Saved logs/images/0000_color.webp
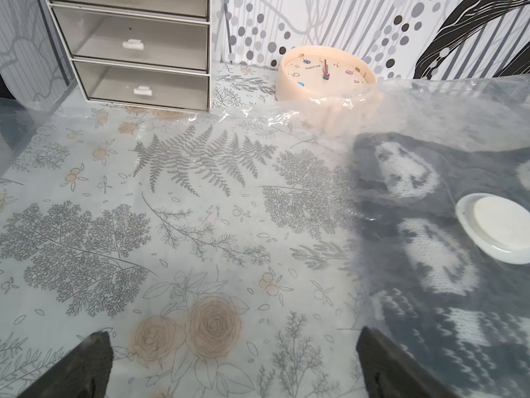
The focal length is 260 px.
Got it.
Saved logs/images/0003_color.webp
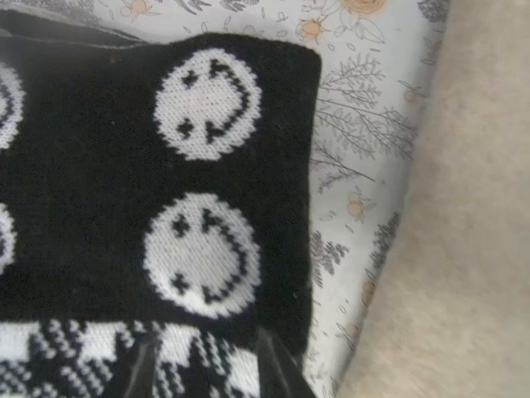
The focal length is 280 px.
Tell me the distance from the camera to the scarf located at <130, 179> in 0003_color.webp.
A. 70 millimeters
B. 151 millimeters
B
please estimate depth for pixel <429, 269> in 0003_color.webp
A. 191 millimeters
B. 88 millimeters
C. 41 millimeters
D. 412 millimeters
A
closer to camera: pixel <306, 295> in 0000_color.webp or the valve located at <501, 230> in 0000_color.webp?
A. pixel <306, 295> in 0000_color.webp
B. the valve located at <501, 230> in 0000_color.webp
A
